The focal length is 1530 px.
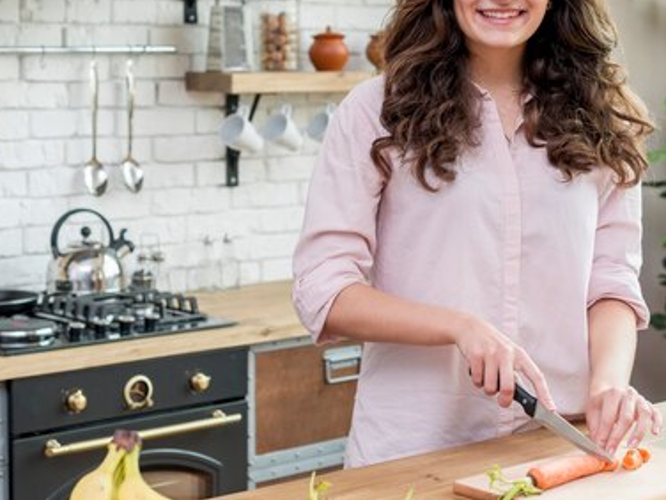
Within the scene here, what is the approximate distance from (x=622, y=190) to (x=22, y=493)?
1.57 m

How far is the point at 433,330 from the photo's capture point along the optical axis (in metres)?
2.27

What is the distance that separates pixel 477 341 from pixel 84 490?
65cm

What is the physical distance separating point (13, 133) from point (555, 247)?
6.47 ft

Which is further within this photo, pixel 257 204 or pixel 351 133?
pixel 257 204

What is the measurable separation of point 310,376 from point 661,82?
1.80m

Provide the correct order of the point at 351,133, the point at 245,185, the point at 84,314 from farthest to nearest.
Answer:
1. the point at 245,185
2. the point at 84,314
3. the point at 351,133

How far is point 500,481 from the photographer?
209cm

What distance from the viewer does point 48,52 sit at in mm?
4058

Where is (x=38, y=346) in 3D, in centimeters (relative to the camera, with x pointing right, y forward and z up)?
(-66, 347, -21)

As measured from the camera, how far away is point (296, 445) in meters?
3.91

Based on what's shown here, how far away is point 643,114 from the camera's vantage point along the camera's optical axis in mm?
2602

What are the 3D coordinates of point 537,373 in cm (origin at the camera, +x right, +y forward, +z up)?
(29, 217, -17)

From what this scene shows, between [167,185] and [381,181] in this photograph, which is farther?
[167,185]

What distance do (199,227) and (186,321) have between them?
2.21 ft

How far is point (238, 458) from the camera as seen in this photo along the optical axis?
12.4ft

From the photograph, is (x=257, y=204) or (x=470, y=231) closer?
(x=470, y=231)

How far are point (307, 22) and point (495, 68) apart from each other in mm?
2098

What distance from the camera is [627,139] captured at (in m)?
2.55

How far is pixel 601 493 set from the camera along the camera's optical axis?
2.07m

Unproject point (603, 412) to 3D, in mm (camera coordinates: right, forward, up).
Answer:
(395, 2233, -237)

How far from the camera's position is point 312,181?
250 centimetres

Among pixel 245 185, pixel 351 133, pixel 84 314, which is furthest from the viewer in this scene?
pixel 245 185
